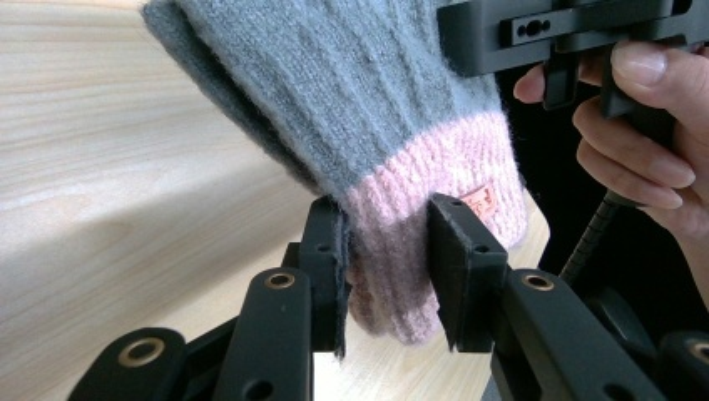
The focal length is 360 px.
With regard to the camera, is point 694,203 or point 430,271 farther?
point 694,203

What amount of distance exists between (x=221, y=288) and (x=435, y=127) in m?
0.149

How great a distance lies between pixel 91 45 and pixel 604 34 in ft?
0.828

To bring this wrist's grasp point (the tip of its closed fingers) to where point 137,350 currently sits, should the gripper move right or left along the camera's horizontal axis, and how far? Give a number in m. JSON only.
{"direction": "left", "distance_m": 0.044}

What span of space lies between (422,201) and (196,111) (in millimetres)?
187

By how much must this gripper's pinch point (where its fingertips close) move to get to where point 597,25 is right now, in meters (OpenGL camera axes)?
(0.073, 0.066, -0.010)

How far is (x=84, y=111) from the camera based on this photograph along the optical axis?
7.40 inches

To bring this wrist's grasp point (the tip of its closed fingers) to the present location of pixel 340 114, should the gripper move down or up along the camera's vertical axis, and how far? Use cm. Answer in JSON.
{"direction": "up", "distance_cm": 2.6}

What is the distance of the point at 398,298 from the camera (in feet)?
0.333

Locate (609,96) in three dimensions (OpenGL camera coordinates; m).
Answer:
(0.104, 0.042, -0.145)

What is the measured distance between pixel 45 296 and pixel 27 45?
13.0 centimetres

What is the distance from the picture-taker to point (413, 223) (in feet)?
0.316

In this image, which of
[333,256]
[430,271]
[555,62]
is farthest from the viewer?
[555,62]

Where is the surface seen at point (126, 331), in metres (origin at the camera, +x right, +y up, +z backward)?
(-0.101, -0.059, -0.161)

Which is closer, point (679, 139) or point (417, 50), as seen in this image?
point (417, 50)

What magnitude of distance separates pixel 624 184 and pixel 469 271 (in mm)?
149

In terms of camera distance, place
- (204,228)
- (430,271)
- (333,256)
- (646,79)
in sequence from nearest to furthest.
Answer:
1. (333,256)
2. (430,271)
3. (646,79)
4. (204,228)

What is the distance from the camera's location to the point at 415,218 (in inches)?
3.79

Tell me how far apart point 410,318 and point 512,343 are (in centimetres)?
3.9

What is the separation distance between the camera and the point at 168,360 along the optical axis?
0.052 m

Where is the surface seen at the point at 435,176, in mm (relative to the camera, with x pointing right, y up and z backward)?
(22, 6, -99)

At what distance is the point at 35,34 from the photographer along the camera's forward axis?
0.621 ft

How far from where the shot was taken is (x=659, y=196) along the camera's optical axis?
167mm

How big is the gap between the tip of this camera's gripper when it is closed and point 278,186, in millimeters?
147

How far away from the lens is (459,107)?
0.356 feet

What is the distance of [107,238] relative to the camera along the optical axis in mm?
171

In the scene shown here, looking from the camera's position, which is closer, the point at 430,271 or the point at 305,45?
the point at 305,45
